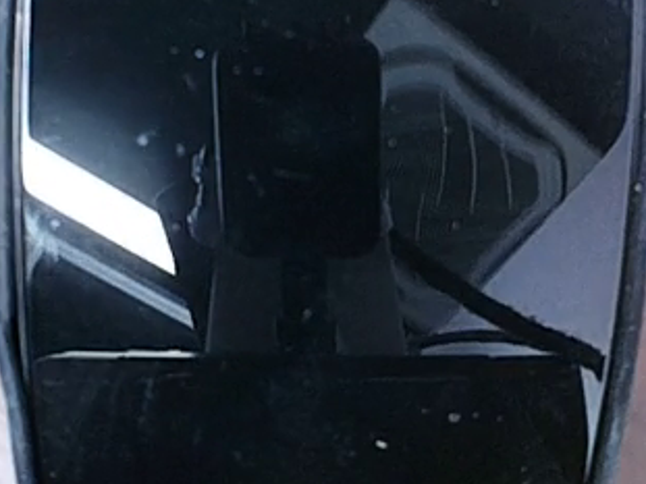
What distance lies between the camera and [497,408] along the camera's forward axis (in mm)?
78

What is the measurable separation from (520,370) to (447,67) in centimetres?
3.5

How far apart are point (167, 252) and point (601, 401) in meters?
0.054

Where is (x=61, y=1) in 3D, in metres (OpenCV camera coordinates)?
(-0.028, -0.026, 0.069)

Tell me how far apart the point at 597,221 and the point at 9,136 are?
0.066m

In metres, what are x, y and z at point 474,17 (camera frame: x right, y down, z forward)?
(0.017, -0.024, 0.073)

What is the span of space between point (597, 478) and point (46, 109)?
78 mm

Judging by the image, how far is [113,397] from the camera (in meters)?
0.075

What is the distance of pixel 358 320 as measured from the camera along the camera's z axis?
0.251 feet

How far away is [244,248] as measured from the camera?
0.075 metres

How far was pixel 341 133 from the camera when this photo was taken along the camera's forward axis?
0.074 meters

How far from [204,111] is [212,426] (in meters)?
0.035

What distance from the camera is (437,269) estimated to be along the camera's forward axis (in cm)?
7.6

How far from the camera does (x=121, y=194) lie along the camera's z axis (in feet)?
0.239

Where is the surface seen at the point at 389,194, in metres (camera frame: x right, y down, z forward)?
(0.007, -0.005, 0.075)

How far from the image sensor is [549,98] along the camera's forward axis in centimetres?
7.4

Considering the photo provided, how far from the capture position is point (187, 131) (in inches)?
2.86
